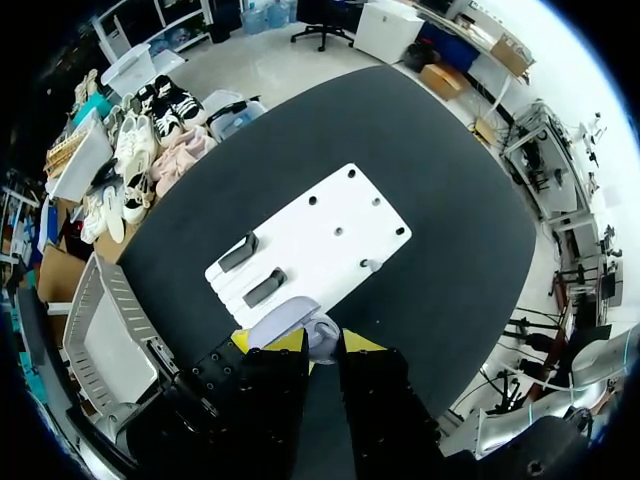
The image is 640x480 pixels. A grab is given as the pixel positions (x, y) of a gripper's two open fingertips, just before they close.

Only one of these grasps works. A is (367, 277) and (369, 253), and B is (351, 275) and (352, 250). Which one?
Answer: A

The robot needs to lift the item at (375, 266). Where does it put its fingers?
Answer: [[369, 277], [372, 253]]

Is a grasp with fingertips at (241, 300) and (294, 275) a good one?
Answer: Yes

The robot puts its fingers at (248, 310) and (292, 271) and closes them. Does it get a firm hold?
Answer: Yes

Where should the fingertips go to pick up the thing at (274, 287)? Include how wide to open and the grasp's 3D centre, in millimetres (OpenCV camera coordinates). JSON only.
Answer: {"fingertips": [[258, 276], [276, 300]], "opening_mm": 42, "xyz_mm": [-79, 52, 283]}

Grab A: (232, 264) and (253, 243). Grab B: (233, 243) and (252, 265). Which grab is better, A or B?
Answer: B

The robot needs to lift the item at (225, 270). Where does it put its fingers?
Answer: [[233, 243], [251, 265]]

